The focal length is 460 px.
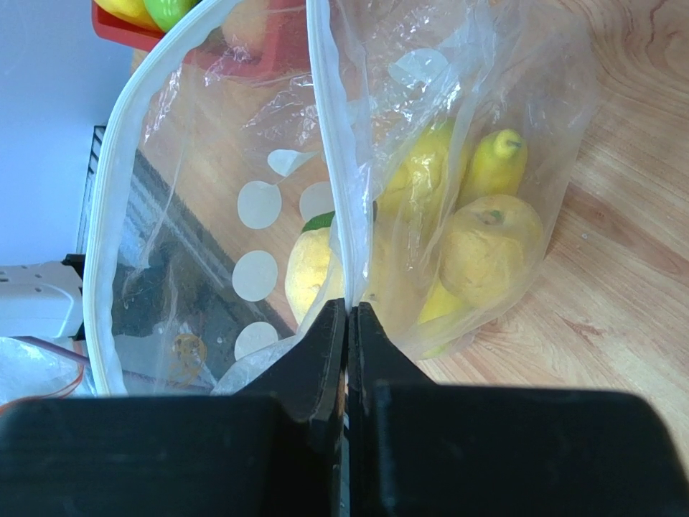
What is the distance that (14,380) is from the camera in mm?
678

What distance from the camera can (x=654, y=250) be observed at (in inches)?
10.25

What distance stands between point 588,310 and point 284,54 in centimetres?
23.5

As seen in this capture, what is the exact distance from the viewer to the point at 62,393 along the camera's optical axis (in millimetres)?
694

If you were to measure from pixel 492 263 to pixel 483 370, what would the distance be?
0.602 feet

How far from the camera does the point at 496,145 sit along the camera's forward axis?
190mm

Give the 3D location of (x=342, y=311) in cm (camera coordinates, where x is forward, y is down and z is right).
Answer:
(13.4, 1.5, -0.1)

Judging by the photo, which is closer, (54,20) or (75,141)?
(54,20)

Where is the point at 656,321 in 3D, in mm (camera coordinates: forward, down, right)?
(266, 36, 181)

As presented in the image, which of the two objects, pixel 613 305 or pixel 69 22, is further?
pixel 69 22

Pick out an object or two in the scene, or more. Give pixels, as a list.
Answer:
- white zipper strip (332,141)
- bag (528,119)

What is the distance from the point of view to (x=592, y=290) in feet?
0.937

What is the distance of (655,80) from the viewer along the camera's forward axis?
0.247 metres

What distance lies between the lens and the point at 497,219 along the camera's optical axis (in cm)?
18.9

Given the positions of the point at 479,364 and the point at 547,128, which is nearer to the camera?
the point at 547,128

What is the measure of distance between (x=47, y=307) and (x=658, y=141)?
481 millimetres

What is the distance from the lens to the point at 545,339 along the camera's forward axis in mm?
310
